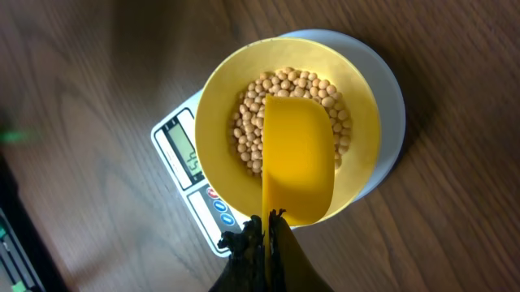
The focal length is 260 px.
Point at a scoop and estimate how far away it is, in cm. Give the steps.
Position in the image: (298, 140)
Opposite edges: (262, 177), (333, 178)
Size in pixels = √((333 - 262)² + (178 - 177)²) = 71 px
Physical size ≈ 3.2 cm
Depth = focal length × physical size / size in pixels = 260 × 3.2 / 71 = 11.7 cm
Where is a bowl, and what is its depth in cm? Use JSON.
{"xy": [271, 53], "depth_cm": 17.3}
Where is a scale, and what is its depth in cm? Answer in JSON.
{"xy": [217, 218], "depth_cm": 25.8}
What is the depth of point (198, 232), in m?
0.286
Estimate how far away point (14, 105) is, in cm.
34.8
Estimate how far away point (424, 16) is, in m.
0.205
